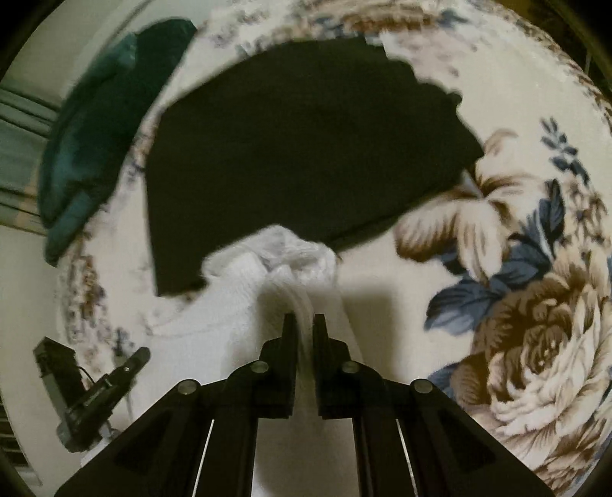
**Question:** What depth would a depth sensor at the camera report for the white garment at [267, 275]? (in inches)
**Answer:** 5.0 in

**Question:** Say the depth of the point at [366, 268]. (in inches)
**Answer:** 6.0 in

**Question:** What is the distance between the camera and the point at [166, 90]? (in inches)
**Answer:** 13.6 in

